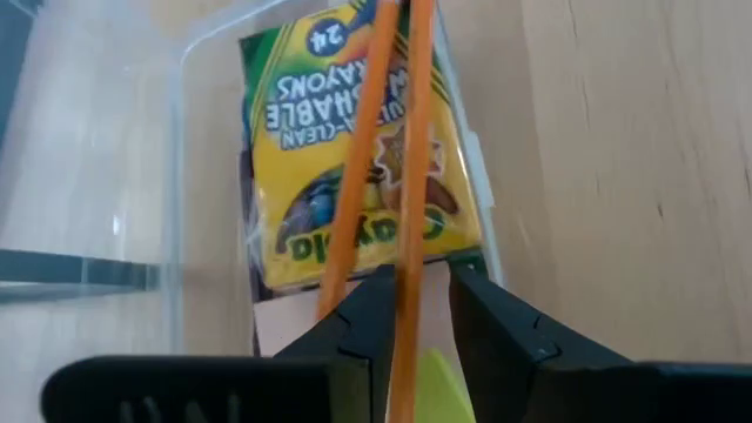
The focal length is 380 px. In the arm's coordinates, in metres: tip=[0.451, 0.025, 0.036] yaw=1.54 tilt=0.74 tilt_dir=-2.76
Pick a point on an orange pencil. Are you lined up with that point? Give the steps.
Orange pencil: at (347, 222)
Spot straight below the gripper: (414, 281)
Offset right in the image ≈ -0.020 m
Offset up in the image ≈ 0.017 m
Image right, in the arm's axes = (cos(yaw), sin(yaw)) = (cos(1.54), sin(1.54)) = (0.031, 1.000)
Image up, in the arm's axes = (-sin(yaw), cos(yaw)) = (-1.000, 0.031)
Move = offset right × image right + offset up × image up = -0.020 × (0.031, 1.000) + 0.017 × (-1.000, 0.031) = (-0.018, -0.019) m
Goal = tip + move = (0.451, 0.025) + (-0.018, -0.019) = (0.433, 0.006) m
Length of the move = √((-0.018)² + (-0.019)²) = 0.026 m
Lined up (within 0.02 m)? 0.026 ≥ 0.02, so no
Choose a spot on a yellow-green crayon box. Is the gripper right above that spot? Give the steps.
Yellow-green crayon box: at (306, 161)
Spot straight below the gripper: (414, 281)
Offset right in the image ≈ -0.035 m
Offset up in the image ≈ 0.042 m
Image right, in the arm's axes = (cos(yaw), sin(yaw)) = (cos(1.54), sin(1.54)) = (0.031, 1.000)
Image up, in the arm's axes = (-sin(yaw), cos(yaw)) = (-1.000, 0.031)
Move = offset right × image right + offset up × image up = -0.035 × (0.031, 1.000) + 0.042 × (-1.000, 0.031) = (-0.043, -0.034) m
Goal = tip + move = (0.451, 0.025) + (-0.043, -0.034) = (0.408, -0.009) m
Length of the move = √((-0.043)² + (-0.034)²) = 0.055 m
Lined up (within 0.02 m)? 0.055 ≥ 0.02, so no
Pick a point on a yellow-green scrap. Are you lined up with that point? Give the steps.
Yellow-green scrap: at (444, 382)
Spot straight below the gripper: (414, 281)
Offset right in the image ≈ 0.006 m
Offset up in the image ≈ -0.028 m
Image right, in the arm's axes = (cos(yaw), sin(yaw)) = (cos(1.54), sin(1.54)) = (0.031, 1.000)
Image up, in the arm's axes = (-sin(yaw), cos(yaw)) = (-1.000, 0.031)
Move = offset right × image right + offset up × image up = 0.006 × (0.031, 1.000) + (-0.028) × (-1.000, 0.031) = (0.028, 0.005) m
Goal = tip + move = (0.451, 0.025) + (0.028, 0.005) = (0.479, 0.030) m
Length of the move = √(0.028² + 0.005²) = 0.028 m
Lined up (within 0.02 m)? 0.028 ≥ 0.02, so no
